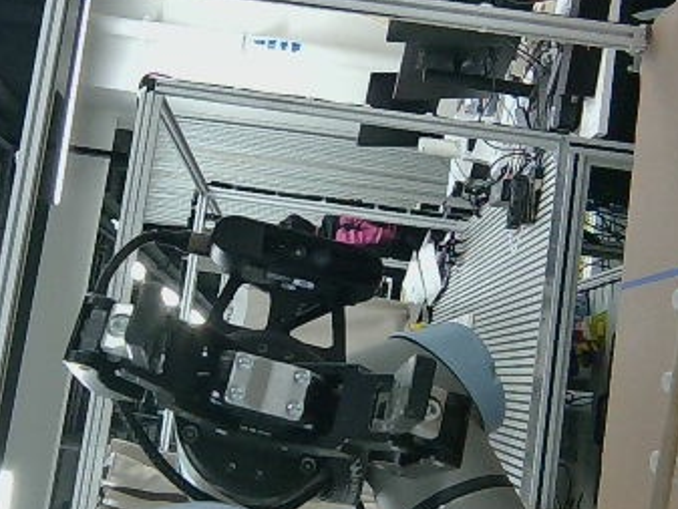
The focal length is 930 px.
(1) Does the surface at (670, 272) or the surface at (218, 417) sit farther from the camera?
Solution: The surface at (670, 272)
